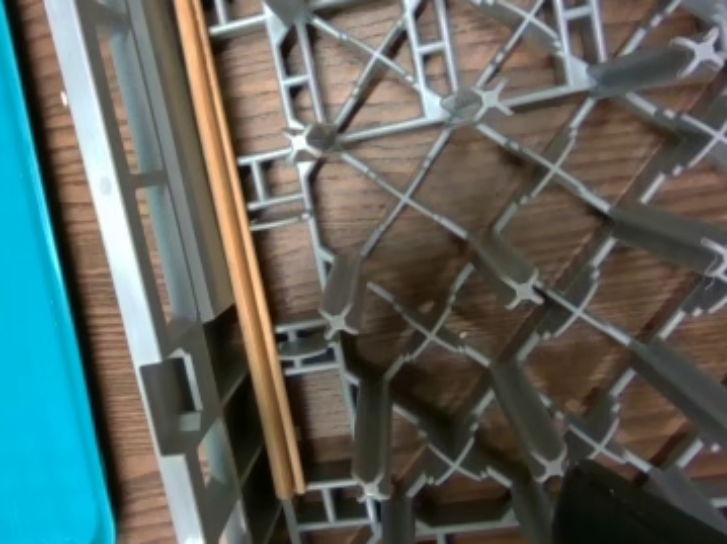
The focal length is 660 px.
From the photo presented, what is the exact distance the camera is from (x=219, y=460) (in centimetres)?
23.3

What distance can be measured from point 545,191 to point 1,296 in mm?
248

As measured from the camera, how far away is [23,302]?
0.292 meters

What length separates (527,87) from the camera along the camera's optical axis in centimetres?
26.4

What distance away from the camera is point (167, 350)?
0.196 meters

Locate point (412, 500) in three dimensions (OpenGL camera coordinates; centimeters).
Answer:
(2.0, -9.7, -28.8)

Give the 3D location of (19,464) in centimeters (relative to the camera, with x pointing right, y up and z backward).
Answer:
(-17.1, -9.7, -30.9)

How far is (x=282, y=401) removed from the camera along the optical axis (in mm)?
276

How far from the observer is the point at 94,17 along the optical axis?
7.19 inches

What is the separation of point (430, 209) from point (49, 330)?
0.184m

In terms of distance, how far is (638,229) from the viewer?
0.238 m

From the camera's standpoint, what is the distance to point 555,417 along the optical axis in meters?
0.289

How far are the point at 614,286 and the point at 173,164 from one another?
0.181 meters

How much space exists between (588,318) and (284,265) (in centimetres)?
12.1

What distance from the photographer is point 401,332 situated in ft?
0.932

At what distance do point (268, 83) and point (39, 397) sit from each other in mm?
185

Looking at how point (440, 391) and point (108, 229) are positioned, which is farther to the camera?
point (440, 391)

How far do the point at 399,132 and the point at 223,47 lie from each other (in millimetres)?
81

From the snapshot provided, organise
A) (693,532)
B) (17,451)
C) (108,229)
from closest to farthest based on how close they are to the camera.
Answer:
(693,532)
(108,229)
(17,451)

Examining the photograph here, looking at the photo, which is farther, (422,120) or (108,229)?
(422,120)

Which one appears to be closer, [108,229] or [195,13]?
[108,229]

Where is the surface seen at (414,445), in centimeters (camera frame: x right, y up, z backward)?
(2.1, -7.6, -29.6)

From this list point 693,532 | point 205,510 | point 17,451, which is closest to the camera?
point 693,532
